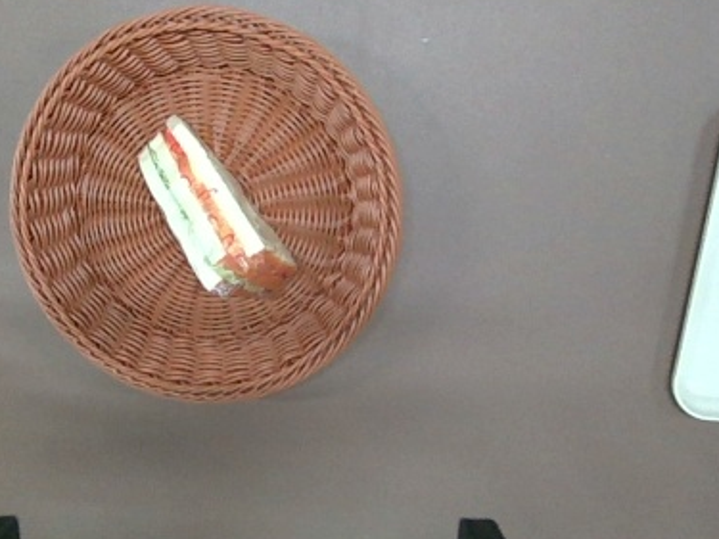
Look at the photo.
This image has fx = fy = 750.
Along the camera's viewing axis, the spot at pixel [369, 292] is 56.3cm out.
The distance from the camera to the spot at pixel [146, 202] is 58.1cm.
distance from the spot at pixel [146, 202] to the spot at pixel [568, 27] is roughly 35.5cm
